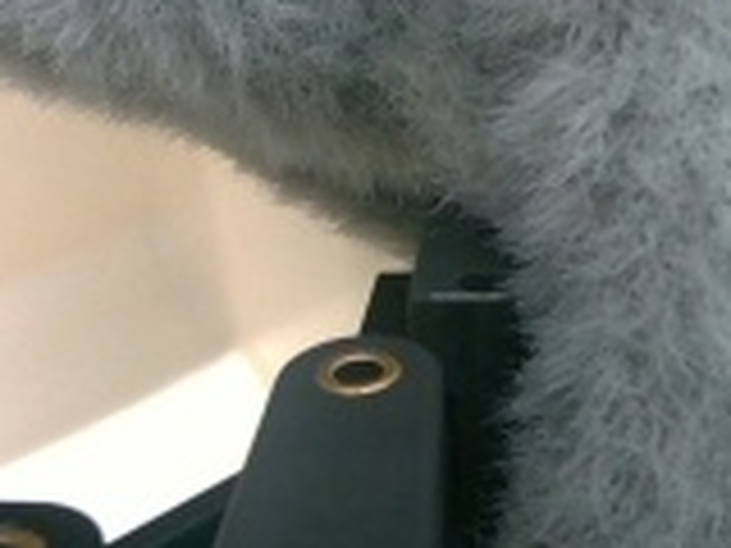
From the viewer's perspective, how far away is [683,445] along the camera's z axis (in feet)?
0.25

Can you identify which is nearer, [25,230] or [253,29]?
[253,29]

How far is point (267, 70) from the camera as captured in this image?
95mm

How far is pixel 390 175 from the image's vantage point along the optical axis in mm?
100

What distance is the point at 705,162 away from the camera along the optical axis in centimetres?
7.6

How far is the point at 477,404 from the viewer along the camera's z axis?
0.09 m

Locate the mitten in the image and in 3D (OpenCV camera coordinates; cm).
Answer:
(664, 102), at (2.4, -1.4, 7.6)

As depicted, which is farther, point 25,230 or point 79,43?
point 25,230

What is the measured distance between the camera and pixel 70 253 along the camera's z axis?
343 millimetres

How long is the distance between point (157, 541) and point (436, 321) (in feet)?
0.09

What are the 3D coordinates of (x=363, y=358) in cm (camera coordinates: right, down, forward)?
(0.0, 0.7, 8.0)

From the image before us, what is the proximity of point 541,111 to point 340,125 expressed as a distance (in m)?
0.02

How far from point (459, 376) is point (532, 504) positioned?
12mm

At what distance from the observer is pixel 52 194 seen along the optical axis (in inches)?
12.52

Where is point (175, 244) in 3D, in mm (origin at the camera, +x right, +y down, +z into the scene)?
(-62, -10, 351)

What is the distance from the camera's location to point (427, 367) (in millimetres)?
77

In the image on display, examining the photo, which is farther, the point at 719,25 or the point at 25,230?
the point at 25,230

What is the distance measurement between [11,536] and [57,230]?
276 millimetres
